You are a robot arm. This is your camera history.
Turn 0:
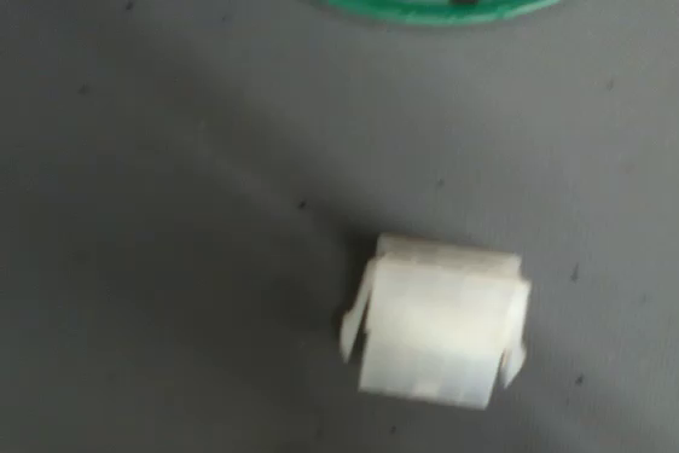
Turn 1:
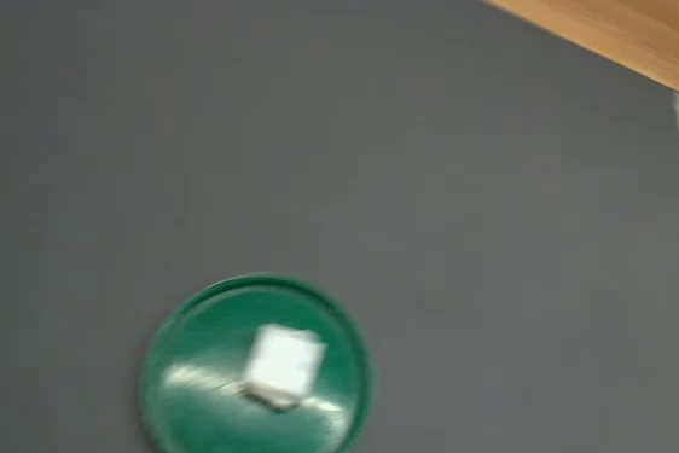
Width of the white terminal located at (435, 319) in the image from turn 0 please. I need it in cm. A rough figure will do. Roughly 3 centimeters.
